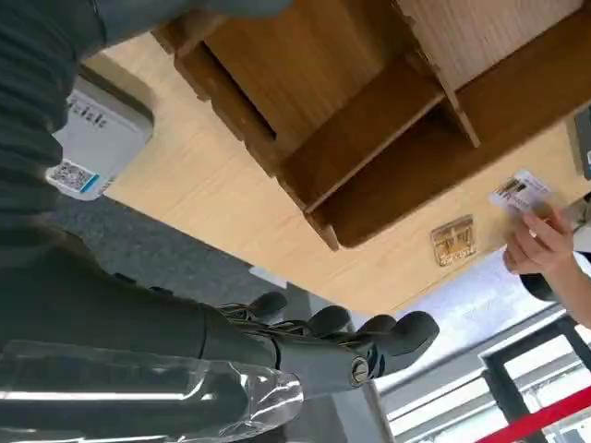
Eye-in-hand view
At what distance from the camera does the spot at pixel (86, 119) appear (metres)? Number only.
0.261
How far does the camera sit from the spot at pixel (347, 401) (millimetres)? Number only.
1252
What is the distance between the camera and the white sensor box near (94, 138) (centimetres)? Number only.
27.1
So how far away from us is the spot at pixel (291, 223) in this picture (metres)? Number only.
0.421
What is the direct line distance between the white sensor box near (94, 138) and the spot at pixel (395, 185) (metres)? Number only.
0.196
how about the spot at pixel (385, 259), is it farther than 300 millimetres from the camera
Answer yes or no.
yes
